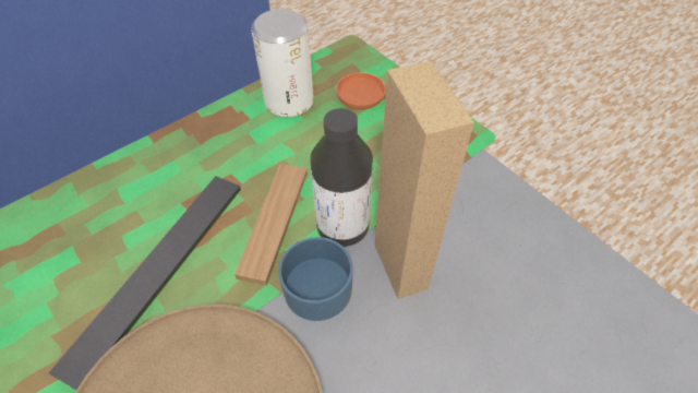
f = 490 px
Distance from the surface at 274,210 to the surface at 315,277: 9.6 centimeters
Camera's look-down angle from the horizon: 53 deg
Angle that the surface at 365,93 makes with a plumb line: 90 deg
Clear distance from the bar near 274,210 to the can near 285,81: 8.7 centimeters
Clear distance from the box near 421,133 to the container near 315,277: 3.7 centimeters
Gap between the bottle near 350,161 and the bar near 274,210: 2.9 centimeters
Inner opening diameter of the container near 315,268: 6.6 centimeters
